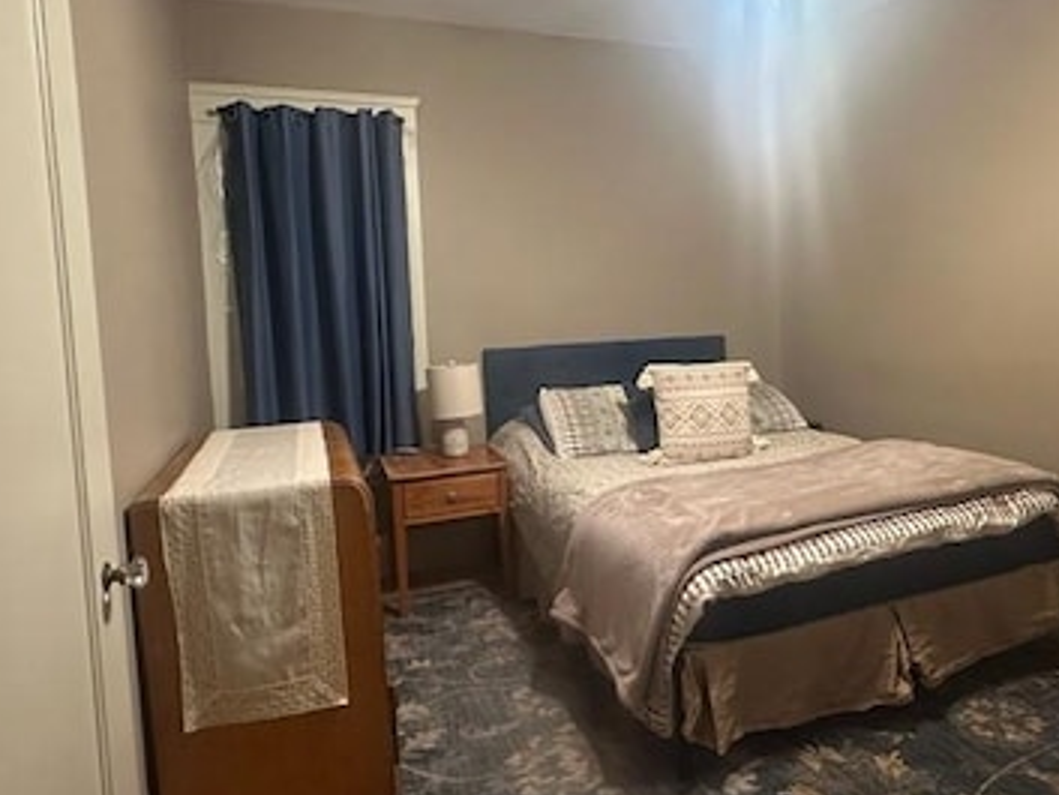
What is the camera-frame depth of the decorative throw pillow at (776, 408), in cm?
369.0
